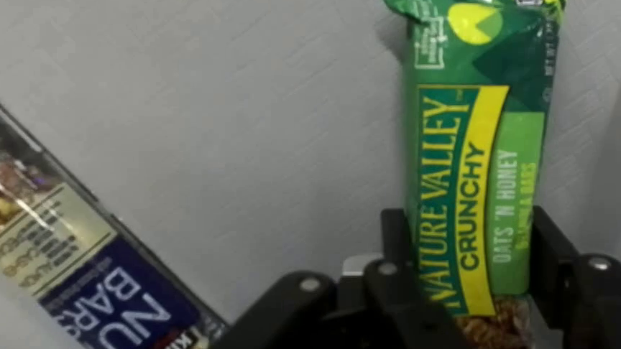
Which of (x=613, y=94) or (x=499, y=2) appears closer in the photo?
(x=499, y=2)

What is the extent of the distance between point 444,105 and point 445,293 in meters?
0.05

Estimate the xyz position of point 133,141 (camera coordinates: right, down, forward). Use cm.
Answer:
(-5.8, -1.1, 18.2)

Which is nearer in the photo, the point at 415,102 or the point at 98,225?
the point at 415,102

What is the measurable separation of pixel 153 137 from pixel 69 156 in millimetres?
29

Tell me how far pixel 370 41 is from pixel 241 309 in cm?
10.7

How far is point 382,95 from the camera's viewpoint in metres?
0.17

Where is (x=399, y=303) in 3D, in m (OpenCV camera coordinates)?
(0.018, 0.026, 0.106)

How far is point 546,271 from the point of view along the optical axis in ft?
0.44

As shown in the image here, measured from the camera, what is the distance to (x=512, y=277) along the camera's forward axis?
142mm

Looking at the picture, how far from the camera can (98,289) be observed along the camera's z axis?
17.7cm

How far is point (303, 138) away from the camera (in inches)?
7.05

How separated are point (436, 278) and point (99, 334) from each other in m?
0.11

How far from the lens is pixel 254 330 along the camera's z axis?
10.4 cm

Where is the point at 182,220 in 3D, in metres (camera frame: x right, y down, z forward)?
(-0.044, 0.016, 0.189)

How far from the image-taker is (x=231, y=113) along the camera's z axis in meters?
0.18

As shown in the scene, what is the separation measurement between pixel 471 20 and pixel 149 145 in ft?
0.37

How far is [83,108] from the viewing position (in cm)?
18.0

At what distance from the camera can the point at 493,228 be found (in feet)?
0.46

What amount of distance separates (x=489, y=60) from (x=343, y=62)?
0.06 meters

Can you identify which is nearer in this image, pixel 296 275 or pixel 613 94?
pixel 296 275
